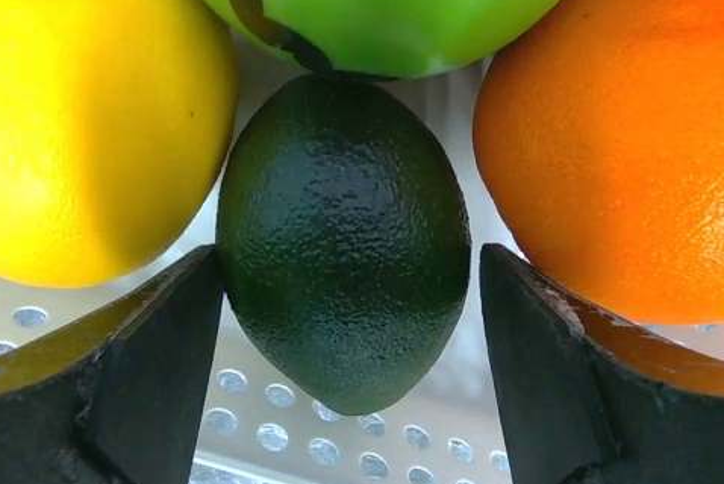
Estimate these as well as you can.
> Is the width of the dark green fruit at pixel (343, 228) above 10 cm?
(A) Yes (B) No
(B)
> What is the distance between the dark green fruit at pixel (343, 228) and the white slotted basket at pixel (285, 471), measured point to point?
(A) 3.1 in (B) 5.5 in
(A)
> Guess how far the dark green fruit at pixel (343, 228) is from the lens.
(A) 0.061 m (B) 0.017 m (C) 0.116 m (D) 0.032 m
(C)
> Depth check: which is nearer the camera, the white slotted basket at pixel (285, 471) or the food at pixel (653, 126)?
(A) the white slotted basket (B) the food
(B)
